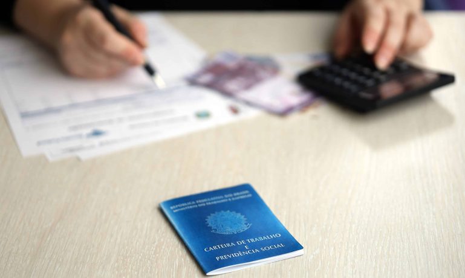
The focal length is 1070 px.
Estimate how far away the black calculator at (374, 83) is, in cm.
125.9
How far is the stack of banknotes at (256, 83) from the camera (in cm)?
131.2
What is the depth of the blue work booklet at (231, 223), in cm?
101.5
